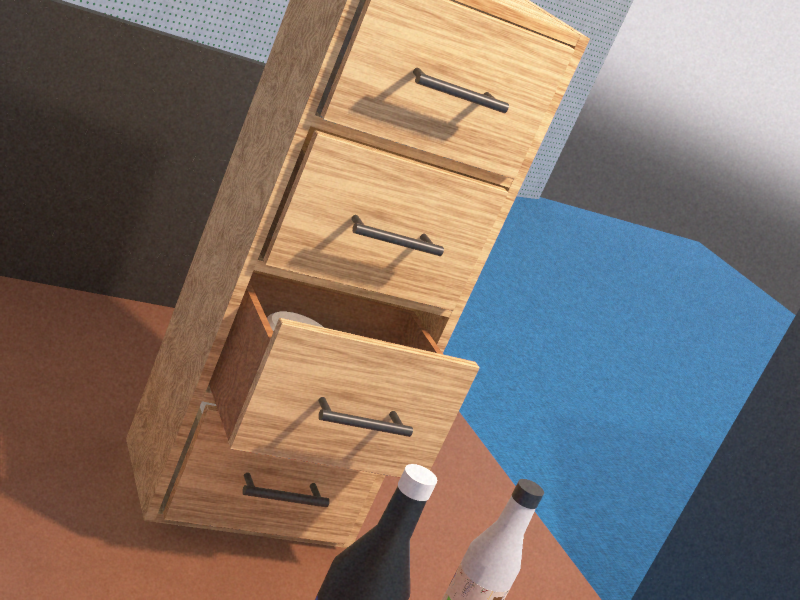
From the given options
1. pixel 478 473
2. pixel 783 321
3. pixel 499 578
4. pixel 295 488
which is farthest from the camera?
pixel 783 321

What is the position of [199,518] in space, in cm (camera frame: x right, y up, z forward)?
(-22.6, -24.6, 133.9)

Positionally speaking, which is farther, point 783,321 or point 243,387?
point 783,321

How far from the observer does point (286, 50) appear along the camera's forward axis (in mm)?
1248

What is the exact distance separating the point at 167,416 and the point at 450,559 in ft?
1.386

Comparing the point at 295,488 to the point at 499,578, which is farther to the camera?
the point at 295,488

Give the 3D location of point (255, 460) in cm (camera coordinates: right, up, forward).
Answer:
(-16.1, -17.9, 132.6)

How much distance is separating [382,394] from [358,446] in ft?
0.214

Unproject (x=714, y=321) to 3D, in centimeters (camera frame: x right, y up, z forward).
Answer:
(151.5, -10.4, 572.8)

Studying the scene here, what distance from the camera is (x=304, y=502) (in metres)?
1.331

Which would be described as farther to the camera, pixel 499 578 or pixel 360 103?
pixel 499 578

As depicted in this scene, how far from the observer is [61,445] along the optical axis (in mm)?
1398

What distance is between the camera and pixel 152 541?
1.303 m

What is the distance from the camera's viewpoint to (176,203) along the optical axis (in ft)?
5.811

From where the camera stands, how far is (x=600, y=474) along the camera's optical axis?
3603 mm

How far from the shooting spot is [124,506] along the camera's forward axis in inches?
52.77

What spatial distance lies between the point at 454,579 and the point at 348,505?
0.563 ft

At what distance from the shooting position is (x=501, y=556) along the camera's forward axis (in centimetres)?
125.8

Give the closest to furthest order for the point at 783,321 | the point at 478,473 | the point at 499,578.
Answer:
1. the point at 499,578
2. the point at 478,473
3. the point at 783,321

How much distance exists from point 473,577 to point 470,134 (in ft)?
1.536

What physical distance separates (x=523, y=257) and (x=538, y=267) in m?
0.092

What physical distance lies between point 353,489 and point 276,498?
111 mm

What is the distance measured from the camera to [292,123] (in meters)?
1.183
